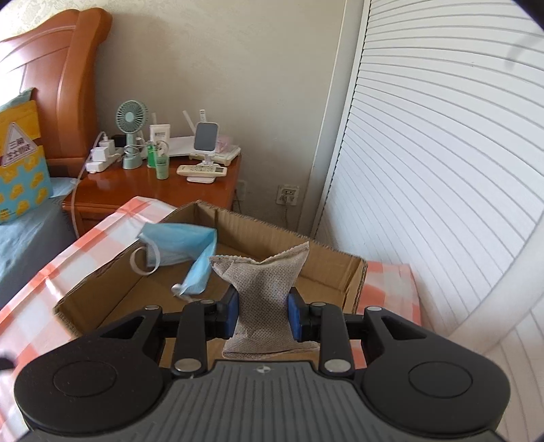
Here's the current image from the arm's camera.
**Answer this for the image: pixel <147, 67> closer to the camera than the grey dotted pouch near <265, 282>?**
no

**What's the range from the camera to pixel <221, 96>? Give it in cm.**
approximately 78.0 centimetres

**Estimate the true distance between pixel <257, 300> and the grey dotted pouch near <265, 282>. Give it in cm.**
approximately 1.0 centimetres

**Does pixel <51, 266> or pixel <173, 138> sit farther from the camera?**
pixel <173, 138>

